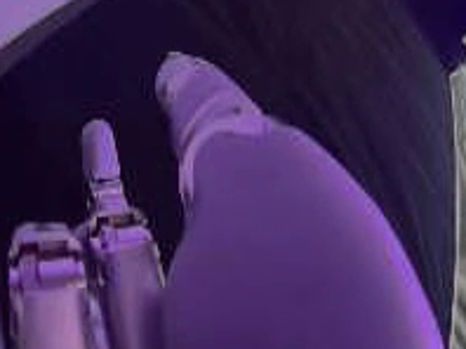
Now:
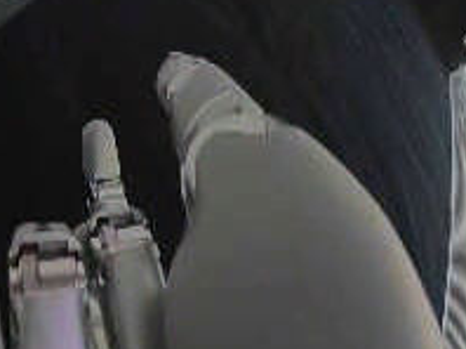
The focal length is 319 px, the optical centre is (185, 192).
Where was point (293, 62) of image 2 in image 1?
[293, 75]
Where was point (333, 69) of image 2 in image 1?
[333, 79]
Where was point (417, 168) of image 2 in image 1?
[421, 171]
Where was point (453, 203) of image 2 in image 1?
[457, 202]
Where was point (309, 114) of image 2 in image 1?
[310, 119]
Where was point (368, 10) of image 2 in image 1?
[366, 17]
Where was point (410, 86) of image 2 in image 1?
[411, 89]
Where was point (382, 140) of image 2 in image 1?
[384, 145]
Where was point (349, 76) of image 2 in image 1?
[350, 85]
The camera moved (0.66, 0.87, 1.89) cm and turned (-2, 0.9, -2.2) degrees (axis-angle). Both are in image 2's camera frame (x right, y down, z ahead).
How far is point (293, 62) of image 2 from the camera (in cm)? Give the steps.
Same point in image 1: (293, 75)
Lens distortion: too large to triangulate
Depth ≈ 116.5 cm
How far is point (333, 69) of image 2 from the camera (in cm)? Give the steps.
Same point in image 1: (333, 79)
Lens distortion: too large to triangulate
Depth ≈ 129.0 cm
